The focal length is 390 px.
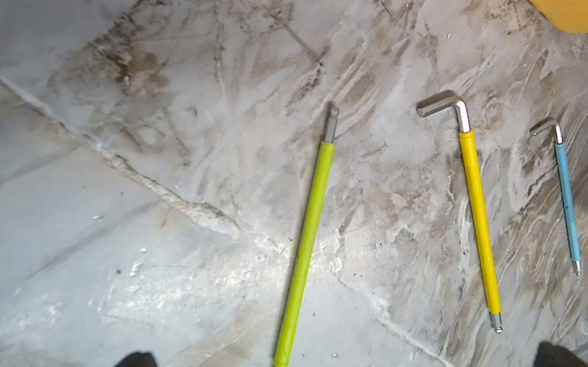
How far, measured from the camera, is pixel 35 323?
191 millimetres

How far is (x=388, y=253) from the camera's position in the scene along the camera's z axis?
0.251 metres

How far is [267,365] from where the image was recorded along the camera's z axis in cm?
23.6

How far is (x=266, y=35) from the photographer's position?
0.640ft

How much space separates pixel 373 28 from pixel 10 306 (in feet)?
0.682

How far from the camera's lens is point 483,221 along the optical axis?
26.6 cm

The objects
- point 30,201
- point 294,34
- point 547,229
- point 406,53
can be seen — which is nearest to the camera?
point 30,201

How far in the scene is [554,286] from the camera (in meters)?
0.324

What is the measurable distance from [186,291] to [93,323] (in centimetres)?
4.0

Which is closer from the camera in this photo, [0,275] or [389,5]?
[0,275]

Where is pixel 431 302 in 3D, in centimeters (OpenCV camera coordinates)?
(9.8, 7.8, 27.4)

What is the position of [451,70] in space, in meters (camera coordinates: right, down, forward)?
(0.103, -0.069, 0.238)

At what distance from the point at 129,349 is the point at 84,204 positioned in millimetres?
70

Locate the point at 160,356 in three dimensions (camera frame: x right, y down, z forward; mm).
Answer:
(-63, 79, 213)

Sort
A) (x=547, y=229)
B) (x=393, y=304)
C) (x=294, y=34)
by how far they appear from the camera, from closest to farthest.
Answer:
(x=294, y=34) → (x=393, y=304) → (x=547, y=229)

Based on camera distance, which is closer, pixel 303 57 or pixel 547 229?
pixel 303 57

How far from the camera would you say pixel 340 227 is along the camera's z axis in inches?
9.23

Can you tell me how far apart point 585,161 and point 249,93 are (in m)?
0.295

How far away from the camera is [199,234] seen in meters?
0.206

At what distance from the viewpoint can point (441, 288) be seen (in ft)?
0.900

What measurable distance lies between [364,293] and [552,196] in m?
0.183

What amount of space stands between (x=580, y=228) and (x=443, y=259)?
160 mm
